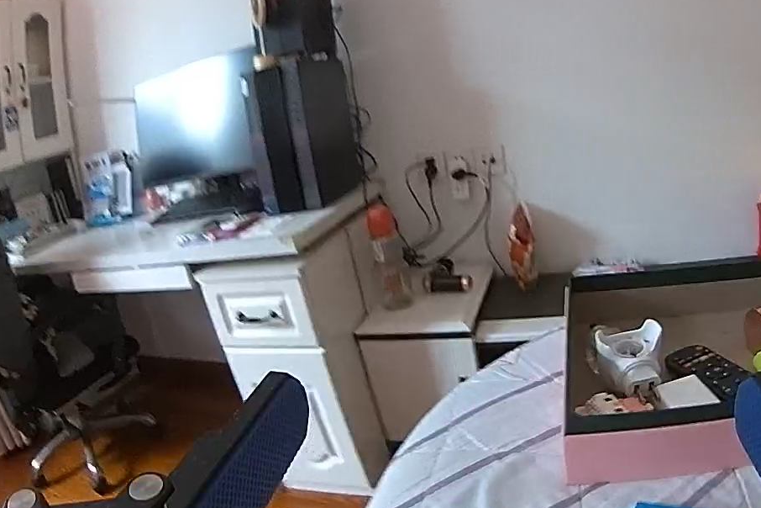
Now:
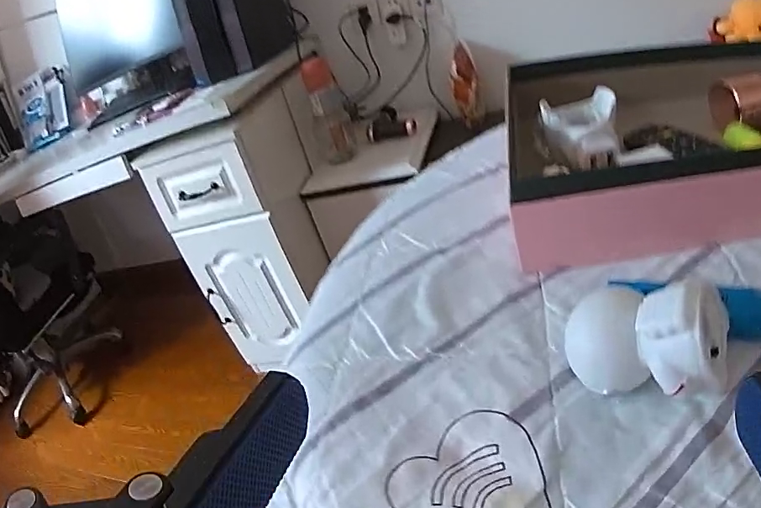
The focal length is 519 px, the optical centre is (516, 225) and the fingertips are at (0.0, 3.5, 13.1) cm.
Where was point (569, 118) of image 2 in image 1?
[619, 347]
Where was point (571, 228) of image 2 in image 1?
[612, 453]
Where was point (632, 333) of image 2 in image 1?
out of view
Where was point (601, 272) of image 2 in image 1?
[632, 491]
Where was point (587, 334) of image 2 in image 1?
out of view
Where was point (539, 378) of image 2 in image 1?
out of view
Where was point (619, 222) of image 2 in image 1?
[652, 451]
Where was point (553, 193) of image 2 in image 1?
[601, 429]
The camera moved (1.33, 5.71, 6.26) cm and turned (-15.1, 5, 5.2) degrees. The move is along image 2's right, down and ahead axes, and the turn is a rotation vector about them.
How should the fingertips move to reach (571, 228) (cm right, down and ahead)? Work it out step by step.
Same point in image 1: (612, 453)
Lens distortion: too large to triangulate
Depth ≈ 28.4 cm
Right of the camera = (x − centre x) × depth ÷ focal length = (571 − 516) × 28.4 ÷ 519 = 3.0 cm
Down from the camera = (y − centre y) × depth ÷ focal length = (228 − 225) × 28.4 ÷ 519 = 0.2 cm
From the fingertips = (right, down, depth) − fingertips = (3.0, 0.2, 28.4) − (0.0, 3.5, 13.1) = (3.0, -3.3, 15.3) cm
Between the fingers? no
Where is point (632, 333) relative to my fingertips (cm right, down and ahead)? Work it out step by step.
Same point in image 1: out of view, so can't triangulate
Depth ≈ 19.8 cm
Right of the camera ≈ 4.6 cm
Down from the camera ≈ 4.2 cm
From the fingertips = (right, down, depth) − fingertips = (4.6, 4.2, 19.8) − (0.0, 3.5, 13.1) = (4.6, 0.7, 6.7) cm
Between the fingers? no
